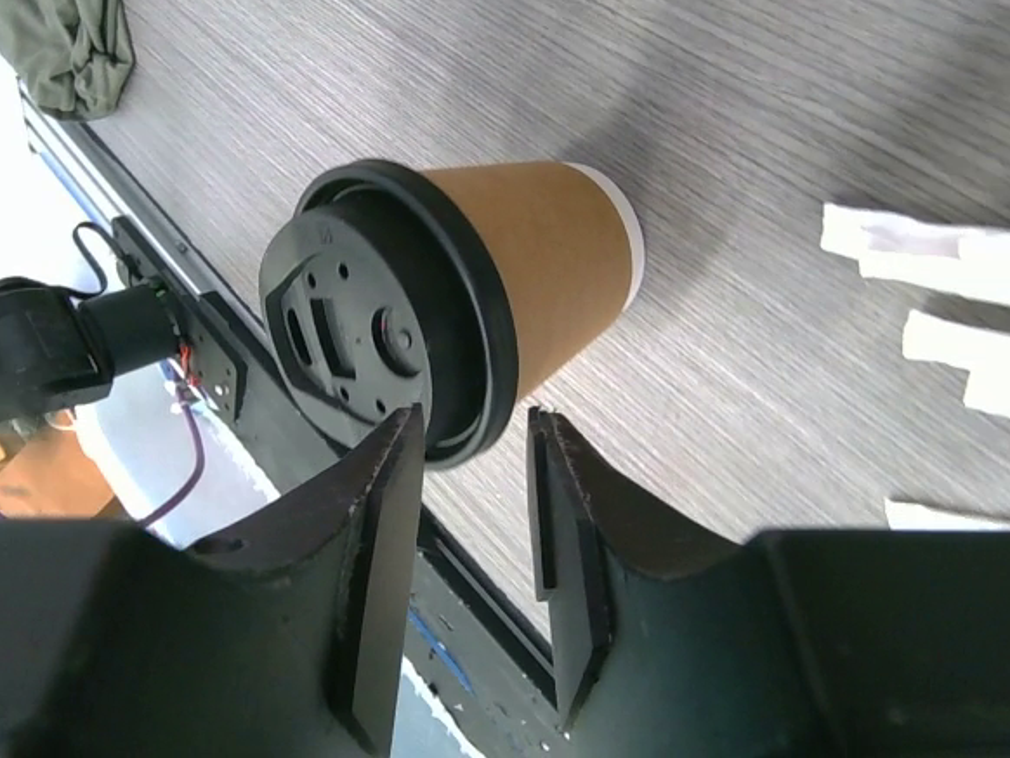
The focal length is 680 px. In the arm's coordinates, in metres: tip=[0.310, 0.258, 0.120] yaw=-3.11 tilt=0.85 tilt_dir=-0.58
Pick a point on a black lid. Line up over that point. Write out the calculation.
Black lid: pixel (379, 281)
Going straight down, the gripper lands at: (705, 299)
Error right in the image ≈ -0.034 m
Error up in the image ≈ 0.024 m
Image right, in the arm's axes = (cos(yaw), sin(yaw)) = (cos(-3.11), sin(-3.11)) = (-1.000, -0.032)
Image up, in the arm's axes = (-sin(yaw), cos(yaw)) = (0.032, -1.000)
Move = error right × image right + error up × image up = -0.034 × (-1.000, -0.032) + 0.024 × (0.032, -1.000) = (0.035, -0.023) m
Target = tip + move = (0.310, 0.258) + (0.035, -0.023) = (0.345, 0.235) m
Distance to move = √(0.035² + (-0.023)²) = 0.042 m
Lined up already (within 0.02 m)? 0.042 ≥ 0.02, so no
